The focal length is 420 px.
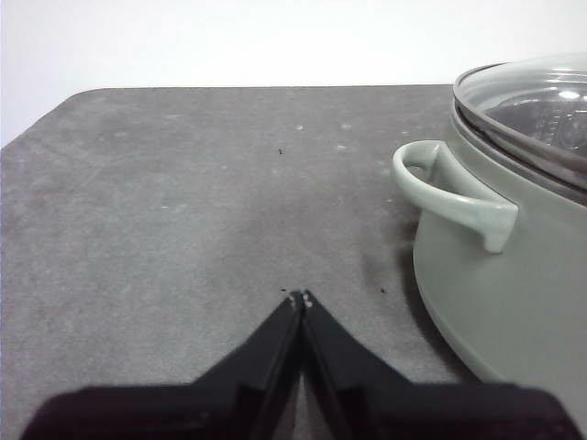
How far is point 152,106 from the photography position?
0.65 metres

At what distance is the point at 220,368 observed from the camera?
3.33 inches

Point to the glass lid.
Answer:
(527,104)

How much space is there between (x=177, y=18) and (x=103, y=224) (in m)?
0.45

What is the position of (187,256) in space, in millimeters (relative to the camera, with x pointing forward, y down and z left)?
(341, 29, 92)

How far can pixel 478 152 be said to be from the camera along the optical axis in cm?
19.9

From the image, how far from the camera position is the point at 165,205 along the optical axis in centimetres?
40.5

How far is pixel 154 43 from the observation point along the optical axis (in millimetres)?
696

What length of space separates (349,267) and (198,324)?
12.4cm

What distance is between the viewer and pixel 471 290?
212mm

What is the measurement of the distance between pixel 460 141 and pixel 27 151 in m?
0.51

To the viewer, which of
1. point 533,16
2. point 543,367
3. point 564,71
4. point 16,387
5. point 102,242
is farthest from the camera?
point 533,16

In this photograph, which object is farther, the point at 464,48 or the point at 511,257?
the point at 464,48

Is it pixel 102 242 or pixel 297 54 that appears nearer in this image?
pixel 102 242

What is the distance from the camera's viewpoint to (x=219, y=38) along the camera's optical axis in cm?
69.7

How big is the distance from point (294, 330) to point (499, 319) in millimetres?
135

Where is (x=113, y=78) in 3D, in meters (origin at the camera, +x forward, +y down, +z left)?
(0.724, -0.246, 0.324)

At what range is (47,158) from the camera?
0.49 metres

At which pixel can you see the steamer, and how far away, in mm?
(504, 285), 191 mm
